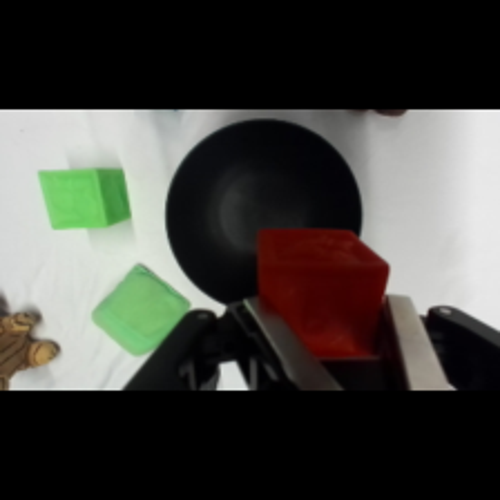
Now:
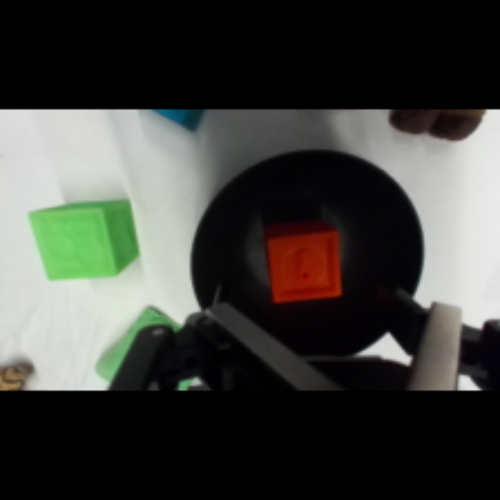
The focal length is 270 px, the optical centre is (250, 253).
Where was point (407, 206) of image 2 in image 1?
[347, 167]
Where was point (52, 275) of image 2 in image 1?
[55, 225]
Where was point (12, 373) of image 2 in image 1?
[22, 317]
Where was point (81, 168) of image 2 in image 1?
[83, 141]
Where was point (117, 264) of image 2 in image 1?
[108, 217]
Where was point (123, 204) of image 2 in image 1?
[117, 171]
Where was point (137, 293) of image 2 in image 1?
[128, 251]
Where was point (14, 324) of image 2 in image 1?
[26, 277]
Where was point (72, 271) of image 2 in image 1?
[71, 222]
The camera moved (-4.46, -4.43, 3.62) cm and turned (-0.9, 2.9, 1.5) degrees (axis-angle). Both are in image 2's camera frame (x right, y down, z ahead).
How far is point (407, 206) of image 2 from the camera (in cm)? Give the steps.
Match in image 1: (347, 167)
Lens distortion: small
Corrected for the turn = (347, 167) rotated by (0.9, -2.9, -1.5) degrees = (330, 161)
Disparity in x = 330 - 407 = -77 px
Pixels from centre = 330 - 250 = 80 px
Depth = (focal length * move right - pixels from centre * move ahead) / disparity = (270 * (-4.46) - 80 * 3.62) / (-77) = (-1204.2 - 289.6) / (-77) = -1493.8 / (-77) = 19.4 cm
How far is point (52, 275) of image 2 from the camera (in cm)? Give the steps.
Match in image 1: (55, 225)
Lens distortion: small
Corrected for the turn = (55, 225) rotated by (0.9, -2.9, -1.5) degrees = (32, 225)
Disparity in y = 225 - 275 = -50 px
Pixels from centre = 225 - 253 = -28 px
Depth = (focal length * move down - pixels from centre * move ahead) / disparity = (270 * (-4.43) - (-28) * 3.62) / (-50) = (-1196.1 - (-101.36)) / (-50) = -1094.74 / (-50) = 21.9 cm
